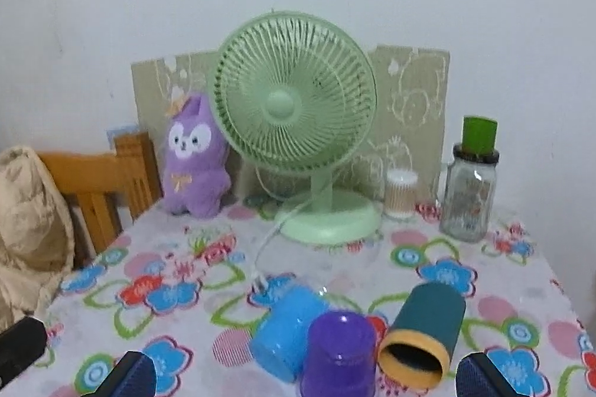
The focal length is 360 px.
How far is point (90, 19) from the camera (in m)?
0.54
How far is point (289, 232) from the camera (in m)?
0.56
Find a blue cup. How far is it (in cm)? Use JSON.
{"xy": [279, 342], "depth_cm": 30.5}
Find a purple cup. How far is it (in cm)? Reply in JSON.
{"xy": [338, 379], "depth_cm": 26.4}
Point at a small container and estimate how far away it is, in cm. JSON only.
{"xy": [473, 176], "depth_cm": 47.8}
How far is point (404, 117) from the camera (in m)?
0.58
